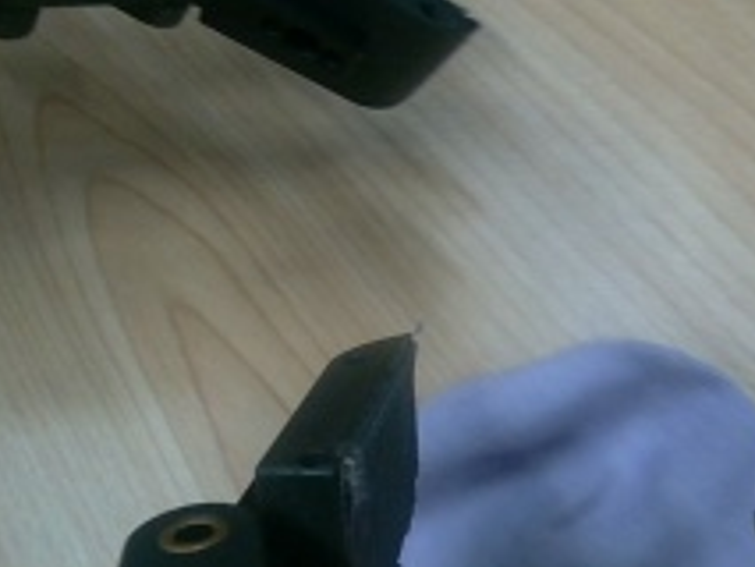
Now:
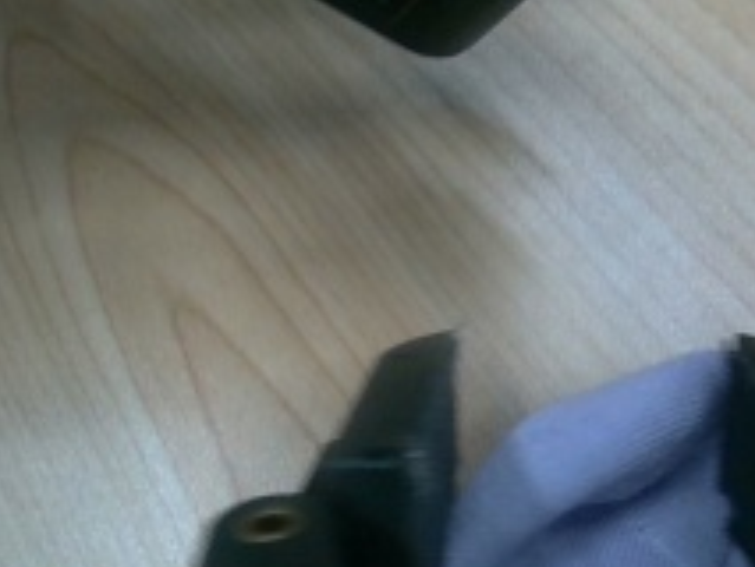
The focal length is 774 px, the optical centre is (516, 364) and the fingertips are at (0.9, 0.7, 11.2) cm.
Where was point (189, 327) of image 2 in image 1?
[184, 322]
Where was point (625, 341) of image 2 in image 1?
[531, 326]
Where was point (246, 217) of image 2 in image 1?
[230, 237]
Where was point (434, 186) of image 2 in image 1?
[380, 210]
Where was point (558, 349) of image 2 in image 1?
[476, 331]
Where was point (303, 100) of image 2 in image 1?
[276, 145]
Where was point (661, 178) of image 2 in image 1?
[561, 200]
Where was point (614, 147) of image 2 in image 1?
[525, 177]
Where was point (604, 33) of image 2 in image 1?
[517, 89]
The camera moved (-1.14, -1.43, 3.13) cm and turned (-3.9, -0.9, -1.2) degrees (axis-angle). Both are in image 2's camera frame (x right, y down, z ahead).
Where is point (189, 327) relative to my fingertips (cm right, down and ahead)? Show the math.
In image 1: (184, 322)
Lens distortion: small
Without the rotation = (184, 322) rotated by (3.9, 0.9, 1.2) degrees = (198, 263)
Shift in y = 263 - 327 = -64 px
Pixels from centre = 263 - 364 = -101 px
Depth = (focal length × move down - pixels from centre × move ahead) / shift = (774 × (-1.43) - (-101) × 3.13) / (-64) = (-1106.82 - (-316.13)) / (-64) = -790.69 / (-64) = 12.4 cm
Right of the camera = (x - centre x) × depth / focal length = (189 - 516) × 12.4 / 774 = -5.2 cm
Down from the camera = (y - centre y) × depth / focal length = (327 - 364) × 12.4 / 774 = -0.6 cm
From the fingertips = (right, down, depth) - fingertips = (-5.2, -0.6, 12.4) - (0.9, 0.7, 11.2) = (-6.1, -1.3, 1.2) cm
If I closed now, would that point be between the fingertips? no
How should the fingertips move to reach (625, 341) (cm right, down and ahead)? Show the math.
In image 1: (531, 326)
Lens distortion: small
Without the rotation = (531, 326) rotated by (3.9, 0.9, 1.2) degrees = (545, 273)
Shift in x = 545 - 625 = -80 px
Pixels from centre = 545 - 516 = 29 px
Depth = (focal length × move right - pixels from centre × move ahead) / shift = (774 × (-1.14) - 29 × 3.13) / (-80) = (-882.36 - 90.77) / (-80) = -973.13 / (-80) = 12.2 cm
Right of the camera = (x - centre x) × depth / focal length = (625 - 516) × 12.2 / 774 = 1.7 cm
Down from the camera = (y - centre y) × depth / focal length = (341 - 364) × 12.2 / 774 = -0.4 cm
From the fingertips = (right, down, depth) - fingertips = (1.7, -0.4, 12.2) - (0.9, 0.7, 11.2) = (0.8, -1.1, 1.0) cm
If I closed now, would that point be between the fingertips? maybe
